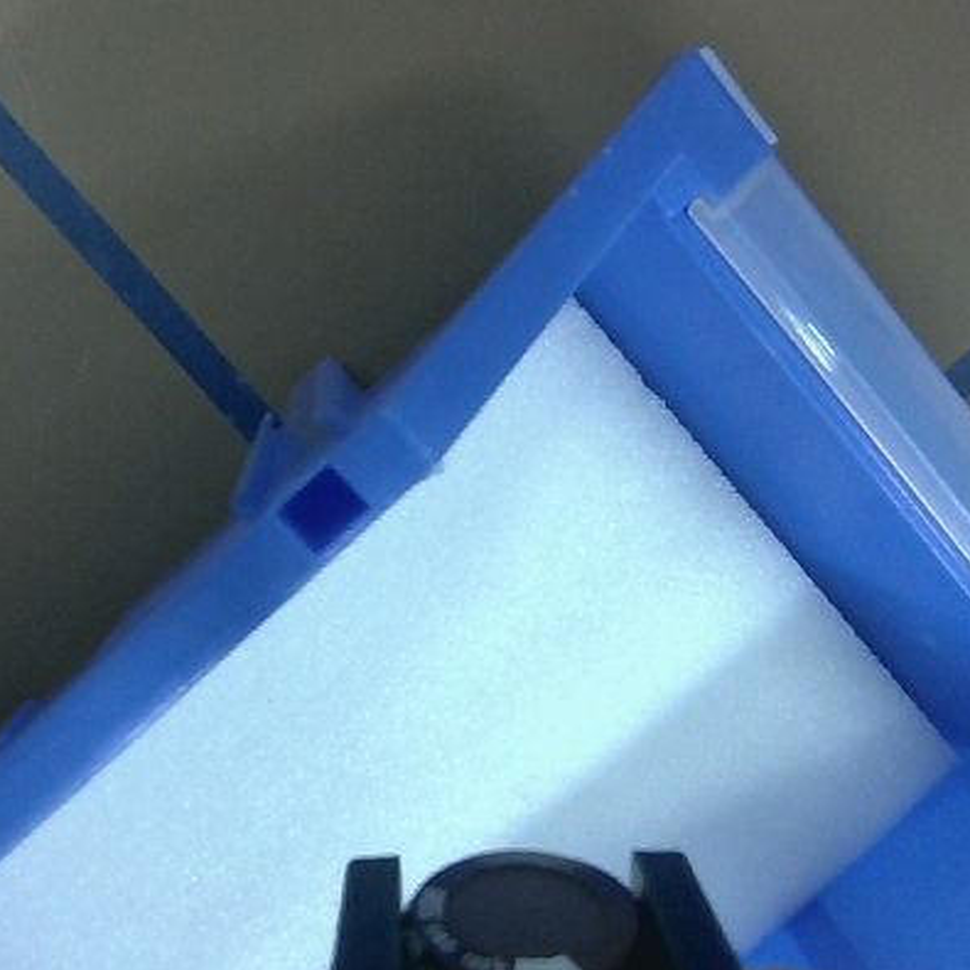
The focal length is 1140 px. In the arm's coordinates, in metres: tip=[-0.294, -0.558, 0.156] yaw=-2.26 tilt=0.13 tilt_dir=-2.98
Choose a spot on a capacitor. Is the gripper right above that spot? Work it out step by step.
Capacitor: pixel (519, 939)
Going straight down, the gripper lands at: (425, 632)
Offset right in the picture ≈ -0.004 m
Offset up in the picture ≈ 0.014 m (measured in the arm's xy plane; from this camera angle, the point appears below the landing spot)
Picture right, in the arm's axes = (cos(yaw), sin(yaw)) = (cos(-2.26), sin(-2.26)) = (-0.636, -0.772)
Picture up, in the arm's axes = (-sin(yaw), cos(yaw)) = (0.772, -0.636)
Move = offset right × picture right + offset up × picture up = -0.004 × (-0.636, -0.772) + 0.014 × (0.772, -0.636) = (0.013, -0.006) m
New position = tip + move = (-0.294, -0.558) + (0.013, -0.006) = (-0.281, -0.564) m
Distance to move = √(0.013² + (-0.006)²) = 0.014 m
Lined up (within 0.02 m)? 0.014 < 0.02, so yes
